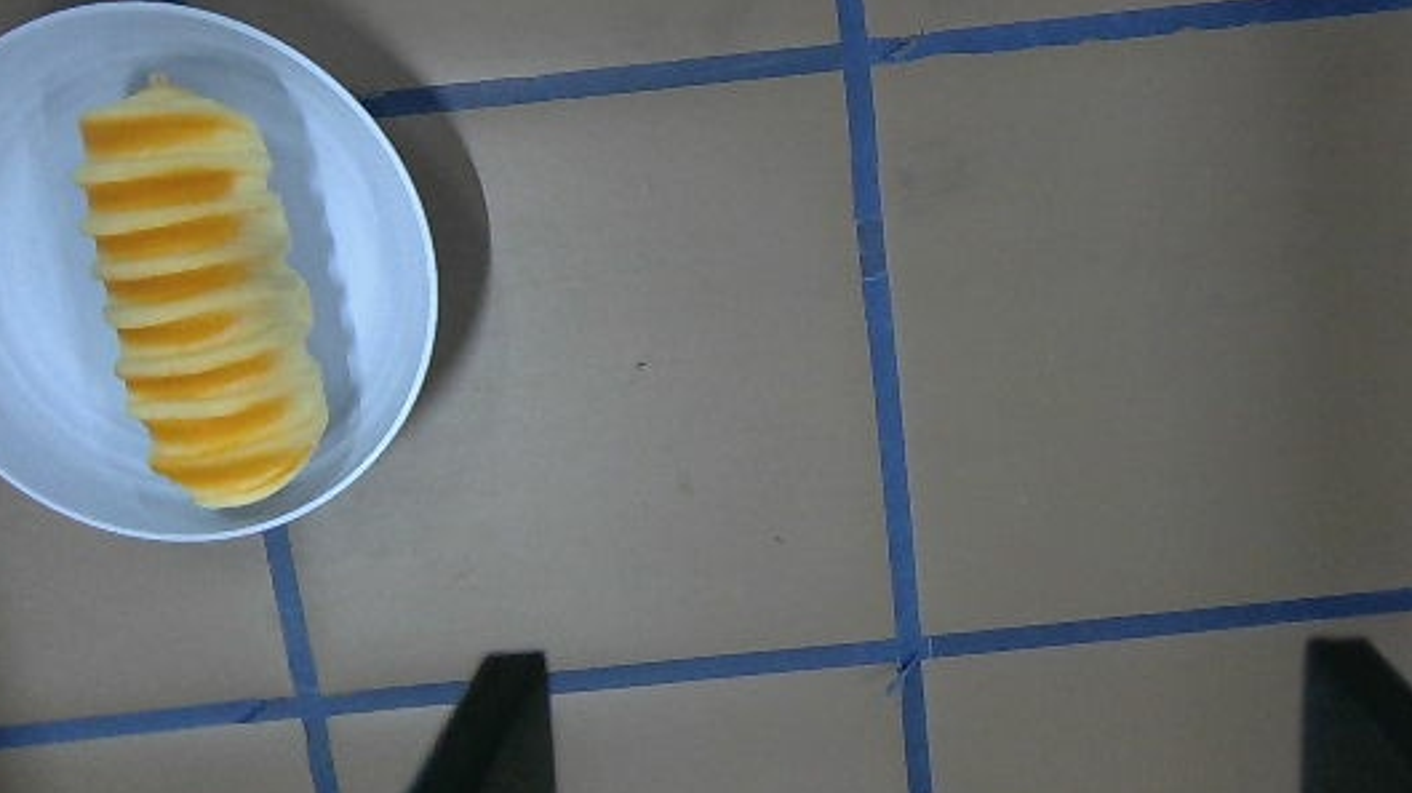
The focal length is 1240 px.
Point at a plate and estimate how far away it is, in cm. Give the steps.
Location: (54, 428)
Endpoints: (202, 12), (202, 540)
Apparent size = 540 − 12 = 528 px
Actual size ≈ 19.8 cm
Distance = focal length × actual size / apparent size = 1240 × 19.8 / 528 = 46.5 cm
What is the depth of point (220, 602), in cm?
49.9
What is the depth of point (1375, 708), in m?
0.13
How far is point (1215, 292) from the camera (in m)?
0.47
